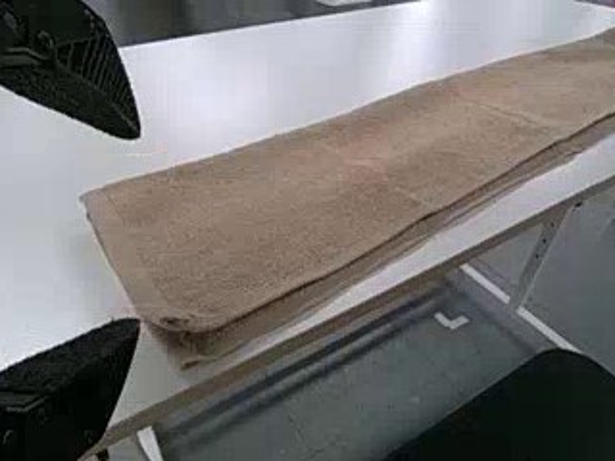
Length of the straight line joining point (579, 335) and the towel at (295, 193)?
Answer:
About 1230 millimeters
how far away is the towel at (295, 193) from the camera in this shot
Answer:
About 323 millimeters
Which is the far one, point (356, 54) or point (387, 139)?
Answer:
Point (356, 54)
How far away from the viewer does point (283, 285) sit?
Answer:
About 253 millimeters
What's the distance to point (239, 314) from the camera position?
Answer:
About 232 millimeters
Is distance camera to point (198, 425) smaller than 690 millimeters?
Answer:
No
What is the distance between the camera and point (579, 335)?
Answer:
About 1205 millimeters
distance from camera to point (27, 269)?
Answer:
About 263 millimeters
